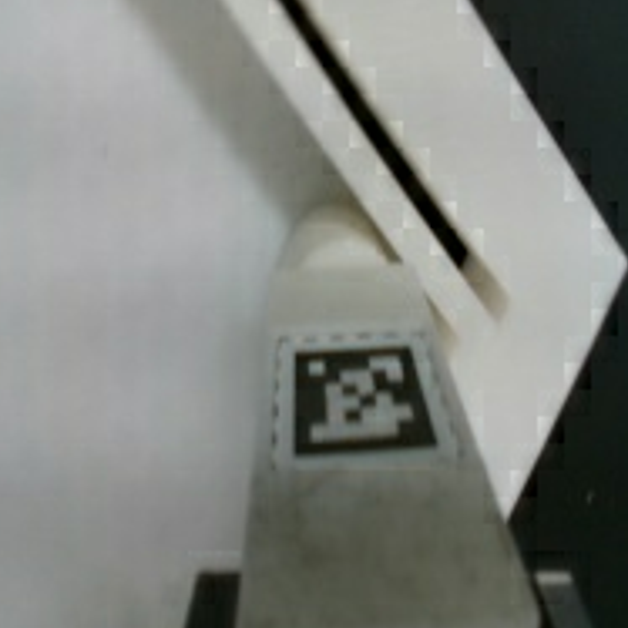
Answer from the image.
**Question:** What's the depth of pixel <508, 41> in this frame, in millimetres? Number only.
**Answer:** 137

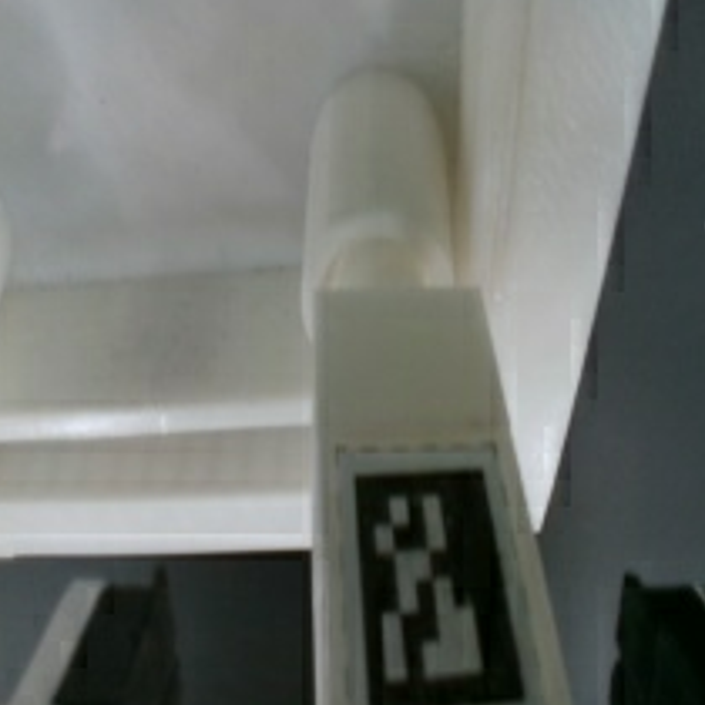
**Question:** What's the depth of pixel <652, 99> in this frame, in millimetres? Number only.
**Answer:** 124

